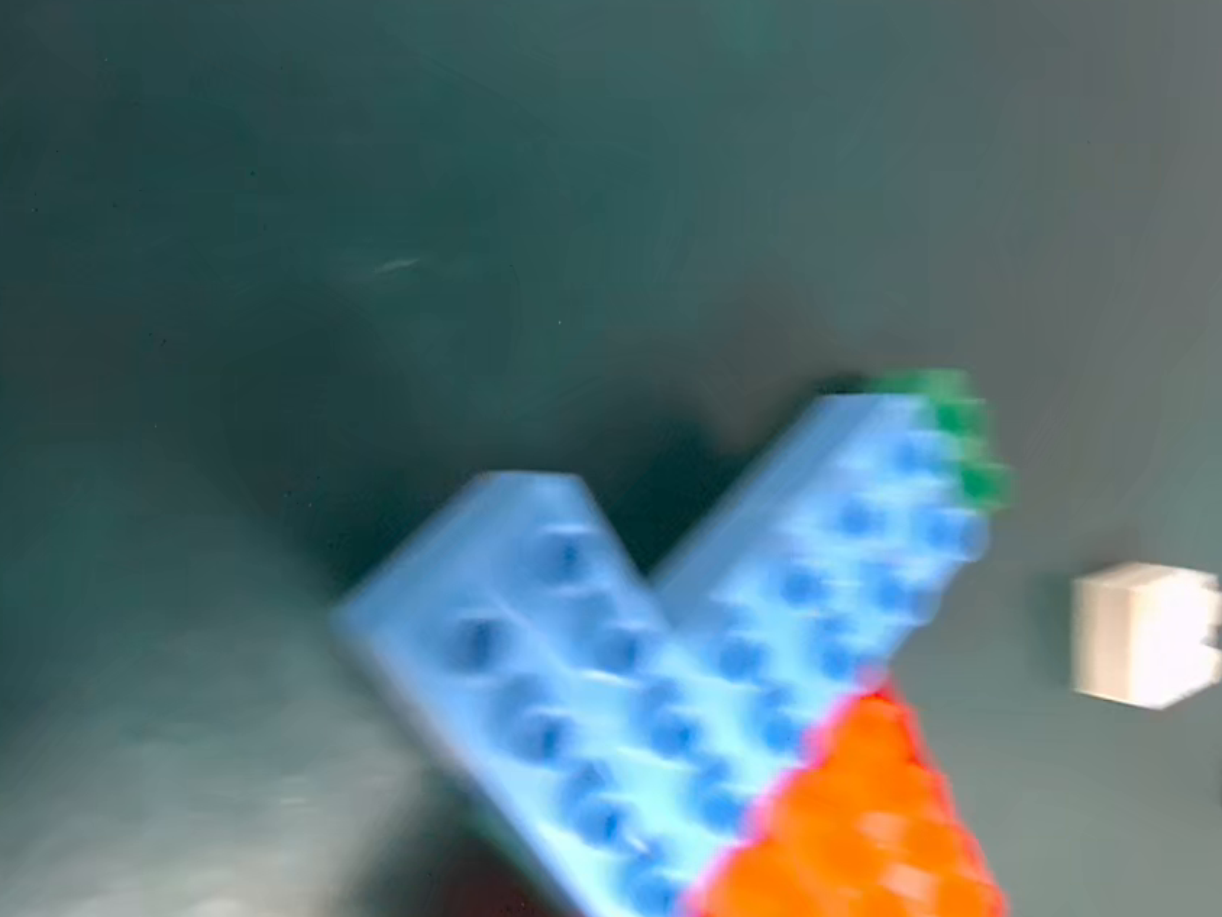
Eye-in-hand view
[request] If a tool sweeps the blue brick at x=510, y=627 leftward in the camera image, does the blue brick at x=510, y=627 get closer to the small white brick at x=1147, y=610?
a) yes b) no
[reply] b
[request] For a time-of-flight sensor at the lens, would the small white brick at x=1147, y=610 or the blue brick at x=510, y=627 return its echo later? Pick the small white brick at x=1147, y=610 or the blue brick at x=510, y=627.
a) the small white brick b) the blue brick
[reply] a
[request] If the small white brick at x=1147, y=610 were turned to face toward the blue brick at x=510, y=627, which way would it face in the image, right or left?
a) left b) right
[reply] a
